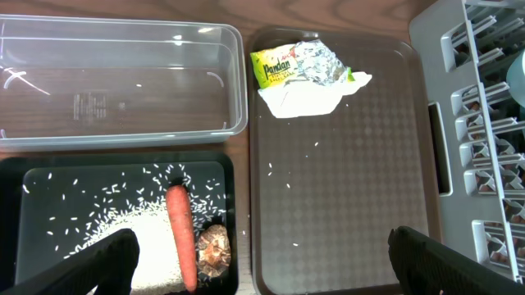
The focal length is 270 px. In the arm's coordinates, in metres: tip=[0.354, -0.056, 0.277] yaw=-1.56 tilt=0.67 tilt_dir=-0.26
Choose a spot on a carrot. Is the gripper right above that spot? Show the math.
Carrot: at (177, 200)
Going straight down, the gripper lands at: (220, 209)
Gap right in the image ≈ -0.056 m
Gap up in the image ≈ 0.013 m
Image right, in the arm's axes = (cos(yaw), sin(yaw)) = (cos(-1.56), sin(-1.56)) = (0.011, -1.000)
Image up, in the arm's axes = (-sin(yaw), cos(yaw)) = (1.000, 0.011)
Move = gap right × image right + gap up × image up = -0.056 × (0.011, -1.000) + 0.013 × (1.000, 0.011) = (0.012, 0.056) m
New position = tip + move = (0.354, -0.056) + (0.012, 0.056) = (0.366, 0.000) m
Length of the move = √(0.012² + 0.056²) = 0.057 m
Lined up (within 0.02 m)? 0.057 ≥ 0.02, so no
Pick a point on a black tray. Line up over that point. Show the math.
Black tray: at (116, 168)
Going straight down, the gripper lands at: (220, 209)
Gap right in the image ≈ -0.138 m
Gap up in the image ≈ 0.052 m
Image right, in the arm's axes = (cos(yaw), sin(yaw)) = (cos(-1.56), sin(-1.56)) = (0.011, -1.000)
Image up, in the arm's axes = (-sin(yaw), cos(yaw)) = (1.000, 0.011)
Move = gap right × image right + gap up × image up = -0.138 × (0.011, -1.000) + 0.052 × (1.000, 0.011) = (0.050, 0.139) m
New position = tip + move = (0.354, -0.056) + (0.050, 0.139) = (0.404, 0.083) m
Length of the move = √(0.050² + 0.139²) = 0.148 m
Already lined up (within 0.02 m)? 0.148 ≥ 0.02, so no
